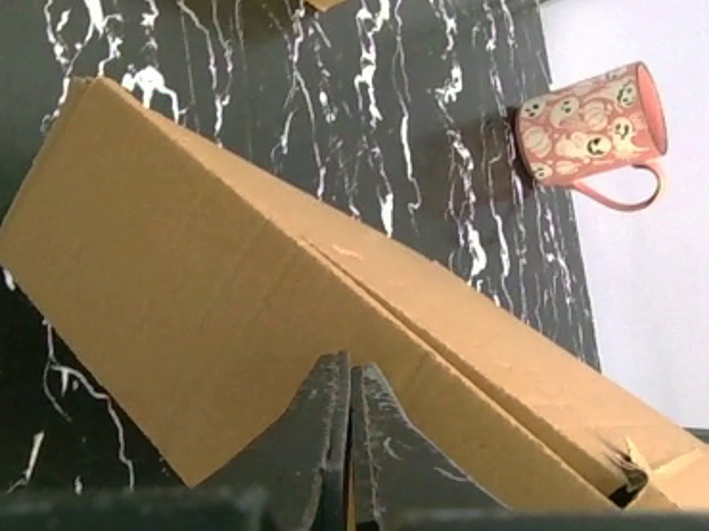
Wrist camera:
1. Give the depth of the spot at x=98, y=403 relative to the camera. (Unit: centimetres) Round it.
approximately 28 centimetres
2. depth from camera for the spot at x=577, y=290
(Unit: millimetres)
approximately 765 millimetres
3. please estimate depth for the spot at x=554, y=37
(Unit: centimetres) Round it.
approximately 88 centimetres
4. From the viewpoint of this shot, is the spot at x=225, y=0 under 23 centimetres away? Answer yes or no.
no
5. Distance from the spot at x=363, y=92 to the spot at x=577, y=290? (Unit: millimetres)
approximately 380 millimetres
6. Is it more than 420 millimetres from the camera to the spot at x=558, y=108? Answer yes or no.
yes
